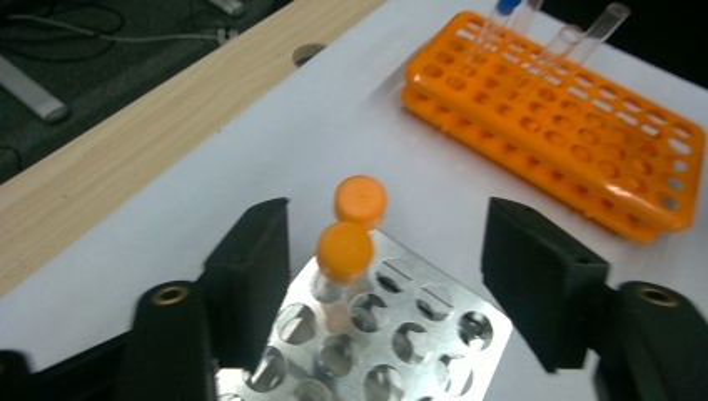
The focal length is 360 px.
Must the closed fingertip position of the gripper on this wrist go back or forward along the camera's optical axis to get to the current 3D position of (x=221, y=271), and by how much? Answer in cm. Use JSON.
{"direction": "back", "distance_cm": 4.6}

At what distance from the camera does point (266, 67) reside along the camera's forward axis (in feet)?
1.245

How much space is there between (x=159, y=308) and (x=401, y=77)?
346mm

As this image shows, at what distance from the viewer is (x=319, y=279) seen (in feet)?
0.581

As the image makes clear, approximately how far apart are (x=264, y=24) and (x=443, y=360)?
397mm

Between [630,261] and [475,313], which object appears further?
[630,261]

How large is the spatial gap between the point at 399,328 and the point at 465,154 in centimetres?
20.0

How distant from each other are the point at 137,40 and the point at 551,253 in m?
1.554

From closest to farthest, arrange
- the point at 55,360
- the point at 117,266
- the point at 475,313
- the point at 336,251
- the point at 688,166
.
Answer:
the point at 336,251 → the point at 475,313 → the point at 55,360 → the point at 117,266 → the point at 688,166

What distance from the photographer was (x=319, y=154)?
1.003 feet

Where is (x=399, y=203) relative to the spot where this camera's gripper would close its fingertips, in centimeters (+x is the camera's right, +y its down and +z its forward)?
(2.7, -0.6, 17.9)

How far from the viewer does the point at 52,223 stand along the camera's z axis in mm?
270

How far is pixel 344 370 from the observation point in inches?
6.25

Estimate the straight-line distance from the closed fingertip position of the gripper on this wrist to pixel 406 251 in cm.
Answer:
8.2

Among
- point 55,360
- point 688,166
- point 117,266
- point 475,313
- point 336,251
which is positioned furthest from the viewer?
point 688,166

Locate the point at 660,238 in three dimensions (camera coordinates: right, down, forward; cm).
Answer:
(26.0, 3.2, 30.6)

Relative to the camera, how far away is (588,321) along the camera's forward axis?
0.229ft

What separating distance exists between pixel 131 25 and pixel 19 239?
135.8 cm

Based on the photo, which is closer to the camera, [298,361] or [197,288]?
[197,288]

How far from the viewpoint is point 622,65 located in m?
0.418

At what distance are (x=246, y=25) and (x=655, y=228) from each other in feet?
4.775

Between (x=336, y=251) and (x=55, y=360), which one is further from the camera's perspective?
(x=55, y=360)

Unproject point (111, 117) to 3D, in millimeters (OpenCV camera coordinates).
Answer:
(-219, -75, 324)

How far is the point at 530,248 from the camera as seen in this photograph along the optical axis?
0.079 meters

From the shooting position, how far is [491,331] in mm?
176

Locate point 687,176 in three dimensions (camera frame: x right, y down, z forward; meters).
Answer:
(0.259, -0.019, 0.279)

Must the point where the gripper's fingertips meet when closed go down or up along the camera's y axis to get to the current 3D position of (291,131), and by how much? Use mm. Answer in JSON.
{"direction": "up", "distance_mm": 68}
